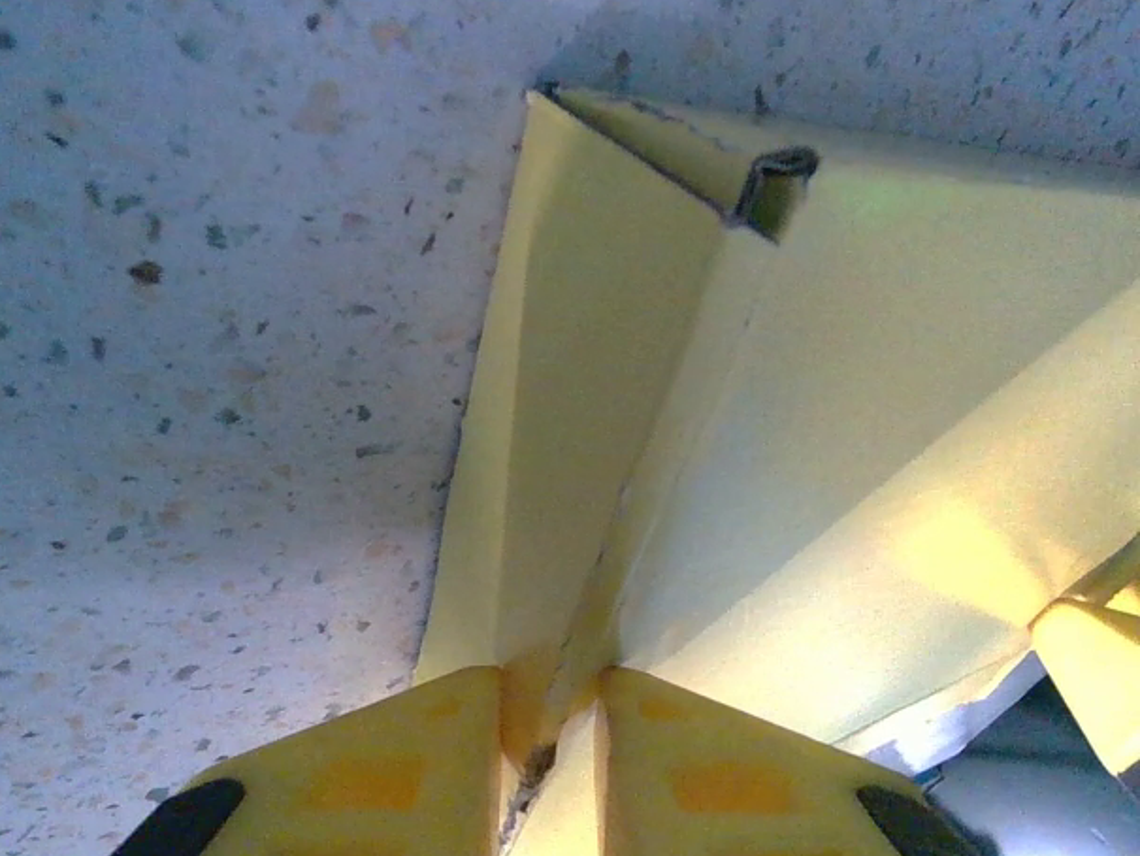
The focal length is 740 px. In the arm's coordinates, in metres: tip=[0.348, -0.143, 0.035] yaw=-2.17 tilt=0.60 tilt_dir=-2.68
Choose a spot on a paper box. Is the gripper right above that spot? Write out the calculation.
Paper box: at (839, 477)
Going straight down, the gripper lands at: (546, 707)
Offset right in the picture ≈ 0.042 m
Offset up in the picture ≈ 0.022 m
Picture right, in the arm's axes = (cos(yaw), sin(yaw)) = (cos(-2.17), sin(-2.17)) = (-0.564, -0.826)
Picture up, in the arm's axes = (-sin(yaw), cos(yaw)) = (0.826, -0.564)
Move = offset right × picture right + offset up × picture up = 0.042 × (-0.564, -0.826) + 0.022 × (0.826, -0.564) = (-0.006, -0.047) m
Goal = tip + move = (0.348, -0.143) + (-0.006, -0.047) = (0.342, -0.190) m
Length of the move = √((-0.006)² + (-0.047)²) = 0.047 m
Lined up (within 0.02 m)? 0.047 ≥ 0.02, so no
